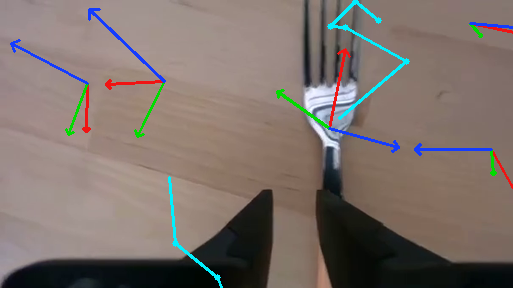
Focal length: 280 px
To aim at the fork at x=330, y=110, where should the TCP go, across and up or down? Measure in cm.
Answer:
1.6 centimeters to the right, 3.1 centimeters up
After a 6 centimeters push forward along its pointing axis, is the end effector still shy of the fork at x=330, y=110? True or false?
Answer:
false
